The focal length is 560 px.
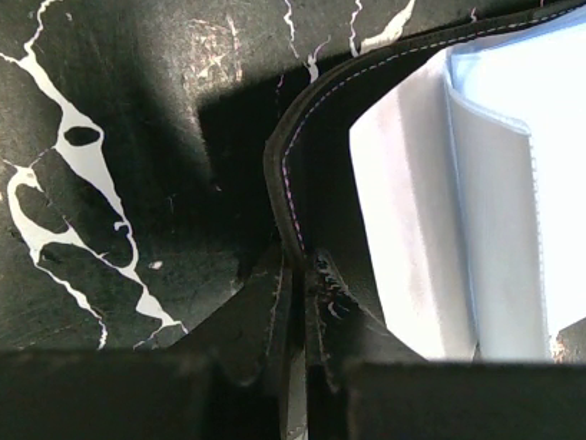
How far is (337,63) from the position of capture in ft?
0.461

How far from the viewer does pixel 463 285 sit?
0.166m

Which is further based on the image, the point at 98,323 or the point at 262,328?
the point at 98,323

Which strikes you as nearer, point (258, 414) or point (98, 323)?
point (258, 414)

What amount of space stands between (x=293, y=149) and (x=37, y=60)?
0.061 meters

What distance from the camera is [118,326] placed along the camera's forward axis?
0.147 meters

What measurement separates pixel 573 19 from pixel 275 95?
0.085m

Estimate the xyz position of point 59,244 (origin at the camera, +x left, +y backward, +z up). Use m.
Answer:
(0.055, -0.134, -0.006)

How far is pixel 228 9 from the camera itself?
0.417ft

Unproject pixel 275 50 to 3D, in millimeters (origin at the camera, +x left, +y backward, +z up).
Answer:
(4, -134, 41)

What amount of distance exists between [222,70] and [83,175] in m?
0.041

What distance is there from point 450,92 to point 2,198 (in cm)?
11.1

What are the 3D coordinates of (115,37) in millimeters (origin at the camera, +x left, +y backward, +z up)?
(39, -122, 40)

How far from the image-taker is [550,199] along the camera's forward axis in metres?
0.156

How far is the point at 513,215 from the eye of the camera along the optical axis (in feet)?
0.482

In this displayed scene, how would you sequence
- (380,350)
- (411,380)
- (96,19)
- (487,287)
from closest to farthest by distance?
1. (411,380)
2. (380,350)
3. (96,19)
4. (487,287)

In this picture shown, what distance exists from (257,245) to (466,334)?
0.072 meters

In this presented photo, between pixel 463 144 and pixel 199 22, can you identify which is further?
pixel 463 144

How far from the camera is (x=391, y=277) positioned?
0.154 metres

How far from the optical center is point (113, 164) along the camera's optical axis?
5.18 inches

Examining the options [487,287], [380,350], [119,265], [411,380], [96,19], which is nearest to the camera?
[411,380]

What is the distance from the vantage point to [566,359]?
0.703 ft
